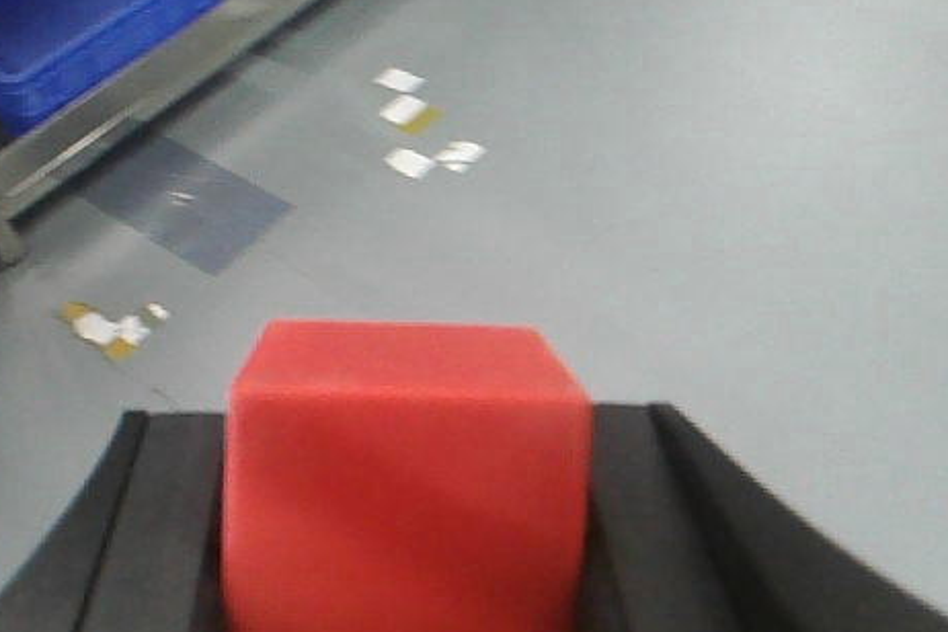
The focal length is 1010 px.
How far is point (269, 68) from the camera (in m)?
1.824
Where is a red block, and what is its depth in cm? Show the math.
Position in the image: (407, 493)
Endpoints: (224, 525), (583, 525)
Apparent size = 583 - 224 = 359 px
Actual size ≈ 3.4 cm
Depth = focal length * actual size / apparent size = 1010 * 3.4 / 359 = 9.6 cm
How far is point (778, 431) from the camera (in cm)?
119.8
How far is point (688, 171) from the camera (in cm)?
150.4
